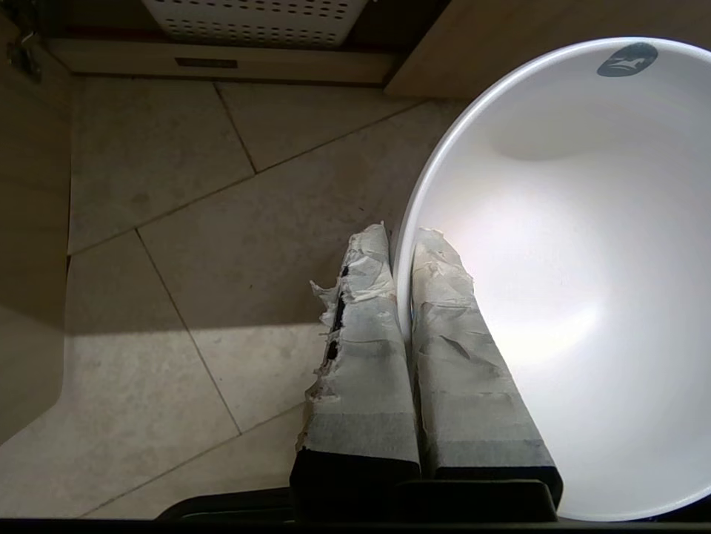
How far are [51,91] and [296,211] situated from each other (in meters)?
0.327

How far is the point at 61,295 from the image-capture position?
601mm

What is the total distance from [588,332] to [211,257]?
1.992 feet

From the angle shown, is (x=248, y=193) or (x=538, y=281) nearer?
(x=538, y=281)

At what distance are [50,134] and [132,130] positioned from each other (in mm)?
126

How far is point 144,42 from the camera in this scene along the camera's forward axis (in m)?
0.552

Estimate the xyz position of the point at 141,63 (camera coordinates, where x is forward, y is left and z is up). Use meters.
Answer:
(0.585, 0.260, 0.247)

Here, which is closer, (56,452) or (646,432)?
(646,432)

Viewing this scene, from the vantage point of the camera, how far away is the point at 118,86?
2.152 feet

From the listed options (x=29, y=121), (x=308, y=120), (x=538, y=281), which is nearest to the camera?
(x=538, y=281)

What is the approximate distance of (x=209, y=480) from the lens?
69.1 cm

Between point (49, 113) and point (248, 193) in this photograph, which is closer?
point (49, 113)

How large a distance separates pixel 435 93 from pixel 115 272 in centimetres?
50.8

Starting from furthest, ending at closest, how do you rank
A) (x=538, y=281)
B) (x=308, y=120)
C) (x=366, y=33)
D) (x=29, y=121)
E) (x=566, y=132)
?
1. (x=308, y=120)
2. (x=366, y=33)
3. (x=29, y=121)
4. (x=538, y=281)
5. (x=566, y=132)

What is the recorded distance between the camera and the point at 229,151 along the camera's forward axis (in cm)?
68.9

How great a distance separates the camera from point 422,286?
9.3 centimetres

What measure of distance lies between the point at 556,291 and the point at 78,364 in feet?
2.269

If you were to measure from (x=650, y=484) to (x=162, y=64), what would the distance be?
0.643m

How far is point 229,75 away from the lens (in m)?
0.632

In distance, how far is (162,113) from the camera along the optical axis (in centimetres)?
66.9

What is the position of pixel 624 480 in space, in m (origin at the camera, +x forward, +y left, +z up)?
(0.121, -0.069, -0.054)

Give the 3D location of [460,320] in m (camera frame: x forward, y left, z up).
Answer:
(0.086, -0.019, -0.010)

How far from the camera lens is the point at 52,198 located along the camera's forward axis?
22.07 inches
